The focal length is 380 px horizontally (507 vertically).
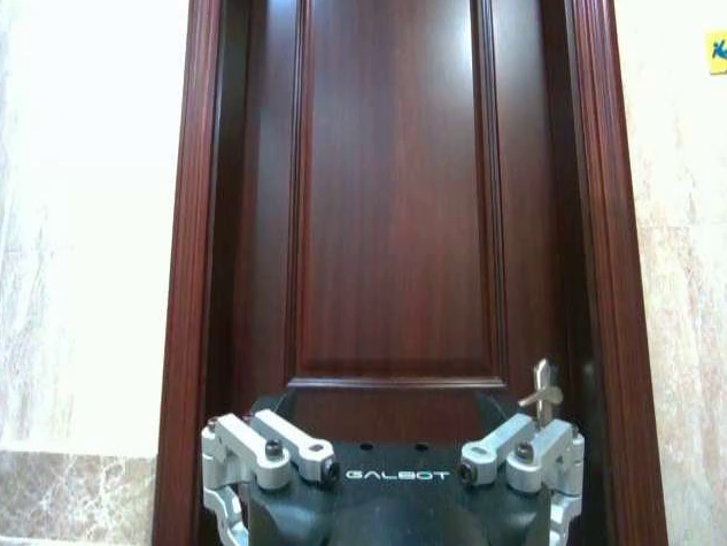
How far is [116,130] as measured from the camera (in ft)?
2.721

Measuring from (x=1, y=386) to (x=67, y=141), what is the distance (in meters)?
0.405

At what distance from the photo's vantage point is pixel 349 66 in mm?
881

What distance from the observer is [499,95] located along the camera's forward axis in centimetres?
82.3

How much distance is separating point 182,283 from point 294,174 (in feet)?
0.979

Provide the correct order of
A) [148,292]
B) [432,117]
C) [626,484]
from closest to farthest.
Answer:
[626,484]
[148,292]
[432,117]

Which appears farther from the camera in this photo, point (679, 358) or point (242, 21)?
point (242, 21)

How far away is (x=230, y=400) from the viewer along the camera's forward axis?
0.793 m

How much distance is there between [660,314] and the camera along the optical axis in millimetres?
629

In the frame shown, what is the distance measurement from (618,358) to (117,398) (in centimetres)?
92.9

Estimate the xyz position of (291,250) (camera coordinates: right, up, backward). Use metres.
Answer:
(-0.160, 0.038, -0.835)

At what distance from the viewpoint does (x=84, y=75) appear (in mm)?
858

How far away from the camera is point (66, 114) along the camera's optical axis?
84.7 centimetres

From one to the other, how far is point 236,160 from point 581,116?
0.718 m

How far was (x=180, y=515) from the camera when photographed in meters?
0.676

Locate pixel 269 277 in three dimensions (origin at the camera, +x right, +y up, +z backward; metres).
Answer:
(-0.208, -0.008, -0.833)

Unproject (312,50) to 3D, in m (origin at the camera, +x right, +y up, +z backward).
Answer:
(-0.121, 0.401, -0.900)

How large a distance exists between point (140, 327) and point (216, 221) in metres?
0.221

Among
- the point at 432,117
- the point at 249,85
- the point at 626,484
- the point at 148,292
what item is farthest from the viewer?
the point at 249,85

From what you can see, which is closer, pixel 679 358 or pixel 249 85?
pixel 679 358

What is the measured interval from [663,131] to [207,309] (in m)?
0.891

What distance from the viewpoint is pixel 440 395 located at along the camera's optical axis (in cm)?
75.1

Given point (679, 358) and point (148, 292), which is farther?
point (148, 292)
